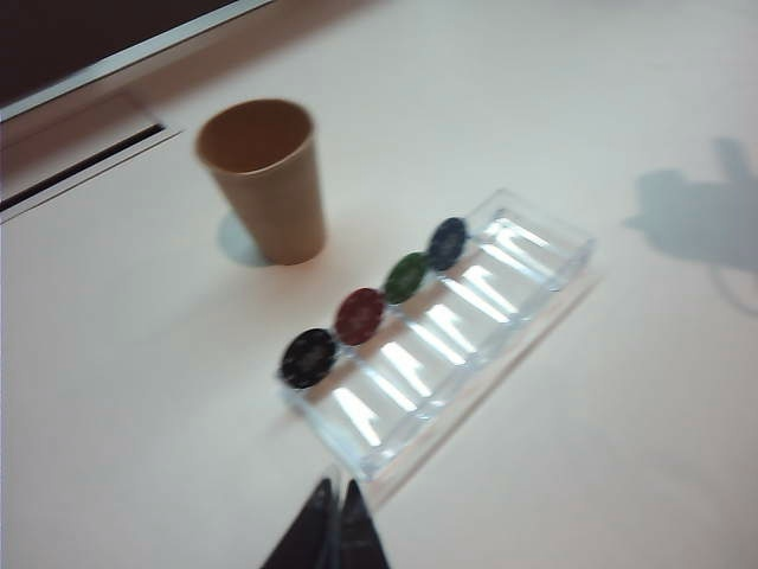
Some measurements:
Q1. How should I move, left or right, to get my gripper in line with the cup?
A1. Left.

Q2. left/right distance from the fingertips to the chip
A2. 4 centimetres left.

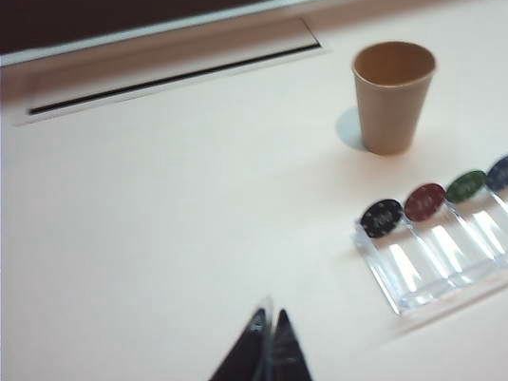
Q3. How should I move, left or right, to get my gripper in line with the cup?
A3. Right.

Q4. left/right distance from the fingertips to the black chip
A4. 6 centimetres right.

